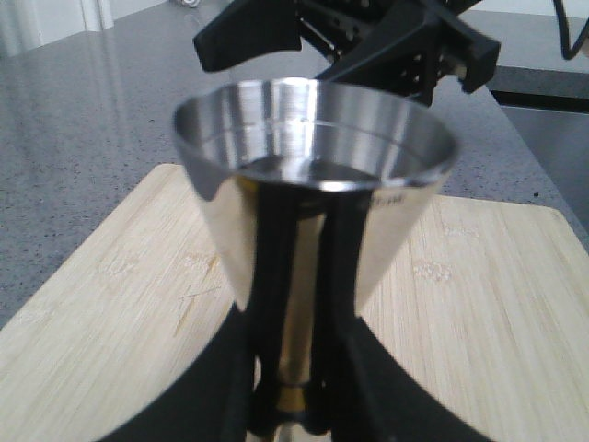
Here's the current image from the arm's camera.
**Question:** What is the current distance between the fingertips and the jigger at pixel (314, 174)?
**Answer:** Close to 4.1 cm.

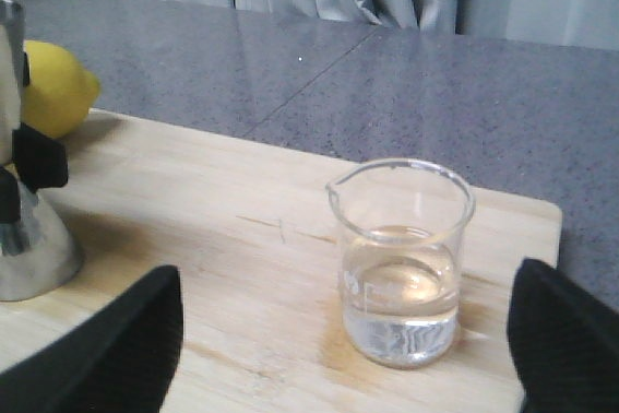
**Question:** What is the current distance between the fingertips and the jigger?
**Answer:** Close to 16.9 cm.

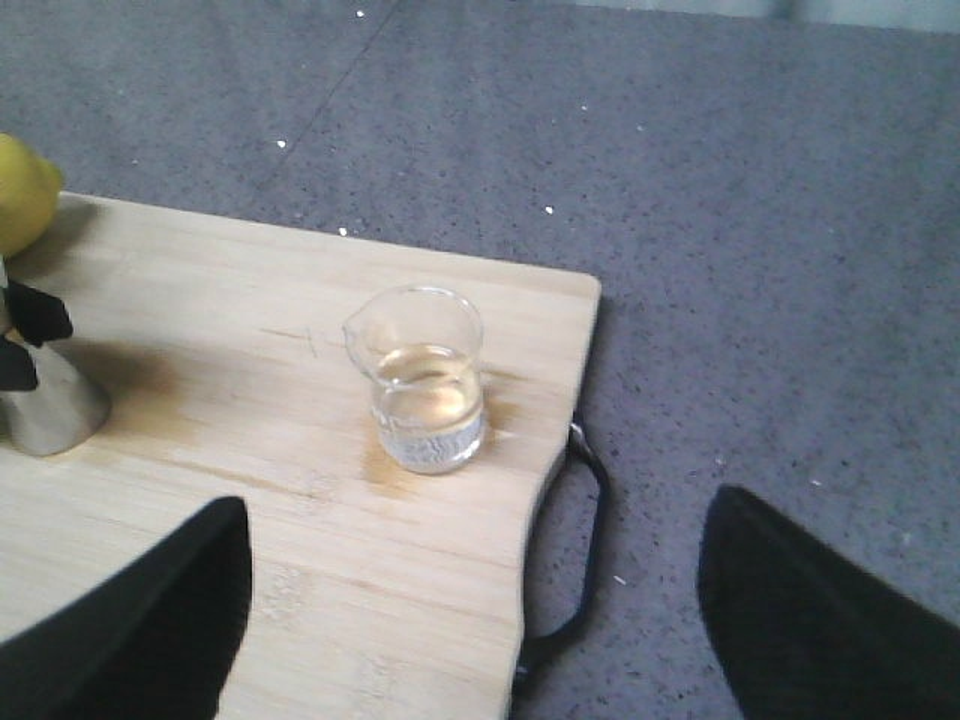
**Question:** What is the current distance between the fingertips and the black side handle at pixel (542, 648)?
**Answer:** Close to 15.2 cm.

